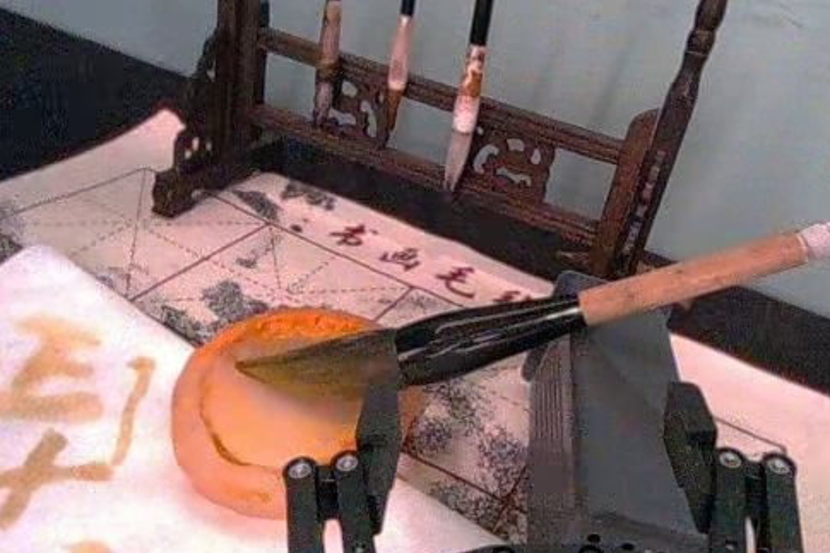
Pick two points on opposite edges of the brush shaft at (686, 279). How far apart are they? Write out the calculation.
Actual size ≈ 8.1 cm
Edge pixels: (582, 310), (803, 246)
Apparent size = √((803 - 582)² + (310 - 246)²) = 230 px
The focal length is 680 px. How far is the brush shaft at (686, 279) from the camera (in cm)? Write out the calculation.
Distance = focal length × actual size / apparent size = 680 × 8.1 / 230 = 23.9 cm
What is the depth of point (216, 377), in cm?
26.4
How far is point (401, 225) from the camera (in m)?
0.42
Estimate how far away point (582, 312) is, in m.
0.25
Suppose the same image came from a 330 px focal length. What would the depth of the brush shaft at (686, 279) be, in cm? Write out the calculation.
Distance = focal length × actual size / apparent size = 330 × 8.1 / 230 = 11.6 cm
